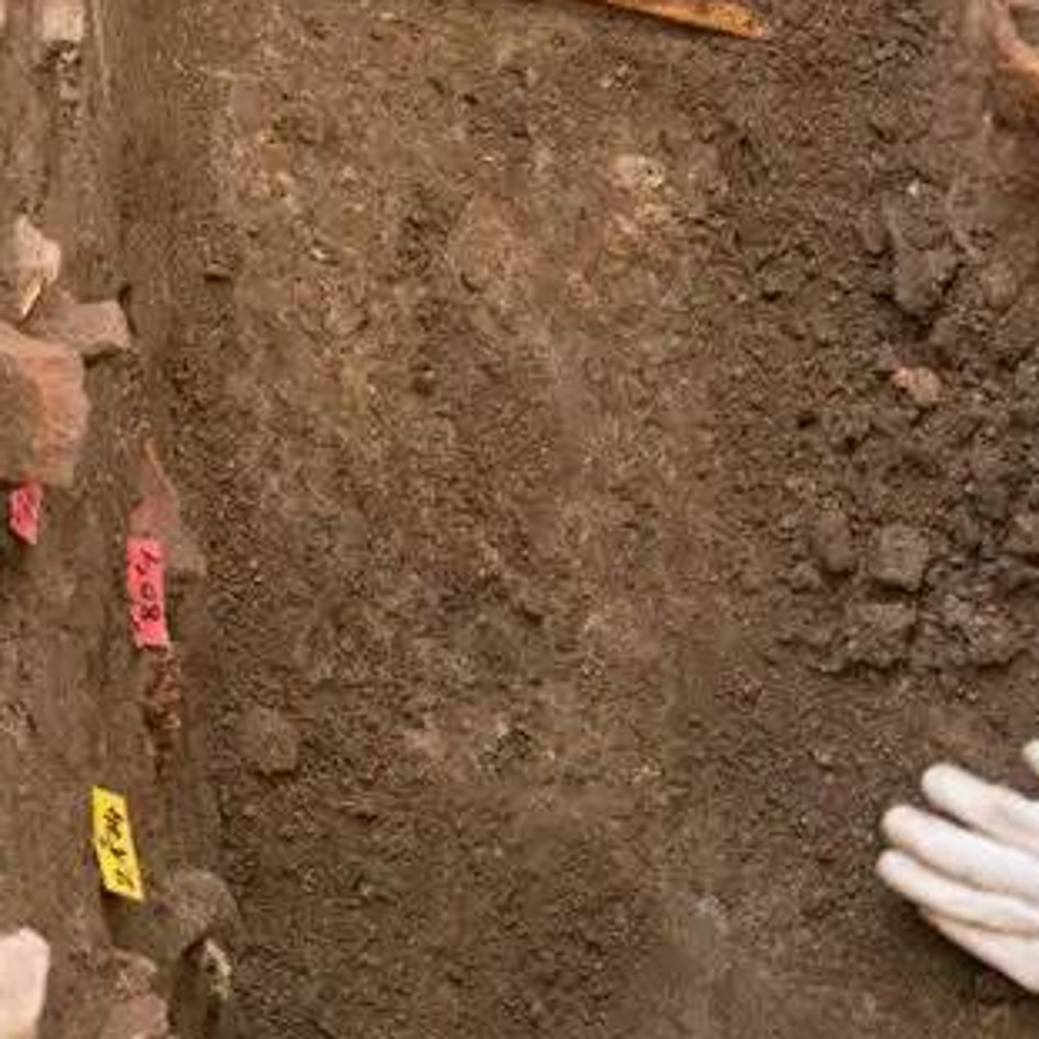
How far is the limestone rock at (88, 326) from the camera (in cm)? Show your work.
Edges: (44, 330), (132, 330)
Physical span ≈ 8.3 cm
Apparent span = 132 − 44 = 88 px
Focal length ≈ 2980 px
Distance from the camera = focal length × physical span ÷ apparent span = 2980 × 8.3 ÷ 88 = 281.1 cm
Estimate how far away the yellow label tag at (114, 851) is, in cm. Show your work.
Edges: (101, 786), (126, 902)
Physical span ≈ 11.0 cm
Apparent span = √((126 − 101)² + (902 − 786)²) = 119 px
Distance from the camera = focal length × physical span ÷ apparent span = 2980 × 11.0 ÷ 119 = 275.5 cm
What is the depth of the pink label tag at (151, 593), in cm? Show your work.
Edges: (141, 534), (152, 652)
Physical span ≈ 11.8 cm
Apparent span = √((152 − 141)² + (652 − 534)²) = 119 px
Distance from the camera = focal length × physical span ÷ apparent span = 2980 × 11.8 ÷ 119 = 295.5 cm
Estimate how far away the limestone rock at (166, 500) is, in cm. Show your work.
Edges: (138, 440), (193, 581)
Physical span ≈ 15.7 cm
Apparent span = √((193 − 138)² + (581 − 440)²) = 151 px
Distance from the camera = focal length × physical span ÷ apparent span = 2980 × 15.7 ÷ 151 = 309.8 cm
